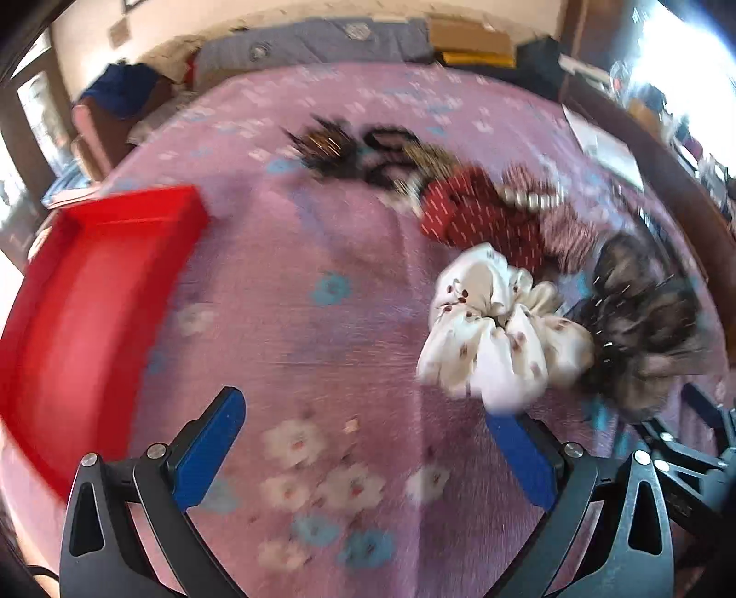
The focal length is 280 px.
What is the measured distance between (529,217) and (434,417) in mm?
131

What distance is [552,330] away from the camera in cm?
8.8

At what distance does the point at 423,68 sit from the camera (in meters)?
0.411

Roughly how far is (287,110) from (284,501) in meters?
0.393

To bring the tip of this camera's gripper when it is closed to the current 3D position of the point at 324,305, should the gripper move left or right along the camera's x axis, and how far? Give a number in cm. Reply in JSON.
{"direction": "left", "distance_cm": 2.1}

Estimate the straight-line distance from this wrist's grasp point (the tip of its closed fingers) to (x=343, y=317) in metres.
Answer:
0.034

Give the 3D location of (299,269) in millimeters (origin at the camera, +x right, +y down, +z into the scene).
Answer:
(-38, -22, 158)

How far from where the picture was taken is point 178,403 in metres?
0.117

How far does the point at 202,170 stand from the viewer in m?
0.220

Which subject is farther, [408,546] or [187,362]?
[187,362]

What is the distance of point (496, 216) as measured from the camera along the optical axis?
0.140m

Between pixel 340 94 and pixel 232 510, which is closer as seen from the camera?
pixel 232 510

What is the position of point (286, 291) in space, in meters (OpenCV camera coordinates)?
(-0.044, -0.008, 0.151)

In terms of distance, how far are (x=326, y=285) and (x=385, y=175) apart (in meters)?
0.109

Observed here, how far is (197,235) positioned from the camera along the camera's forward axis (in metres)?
0.172

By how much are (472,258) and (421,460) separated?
0.284 ft

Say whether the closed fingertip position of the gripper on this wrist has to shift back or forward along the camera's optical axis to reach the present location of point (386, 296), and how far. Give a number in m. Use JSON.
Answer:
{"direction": "forward", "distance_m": 0.020}

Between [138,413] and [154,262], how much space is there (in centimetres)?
9.1

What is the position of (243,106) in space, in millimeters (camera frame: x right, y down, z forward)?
(-182, -298, 312)

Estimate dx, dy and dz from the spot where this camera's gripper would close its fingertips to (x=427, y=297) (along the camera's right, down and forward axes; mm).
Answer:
(33, -40, 19)

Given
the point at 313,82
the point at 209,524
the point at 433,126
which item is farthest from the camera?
the point at 313,82

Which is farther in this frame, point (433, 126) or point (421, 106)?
point (421, 106)

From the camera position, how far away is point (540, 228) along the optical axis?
149 mm

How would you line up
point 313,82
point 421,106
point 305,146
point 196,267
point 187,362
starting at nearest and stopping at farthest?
point 187,362
point 196,267
point 305,146
point 421,106
point 313,82

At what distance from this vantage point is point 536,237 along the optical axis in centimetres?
14.6

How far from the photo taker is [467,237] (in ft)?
0.454

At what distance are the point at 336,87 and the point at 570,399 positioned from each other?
0.473 m
